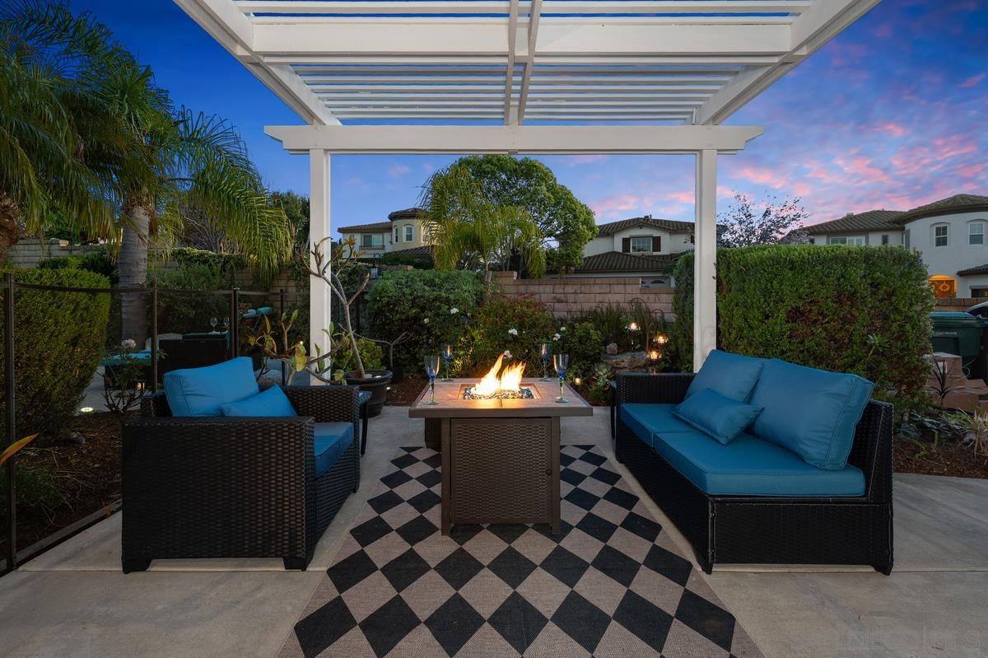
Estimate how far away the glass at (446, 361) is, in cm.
248.2
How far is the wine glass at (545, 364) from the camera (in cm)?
250.7
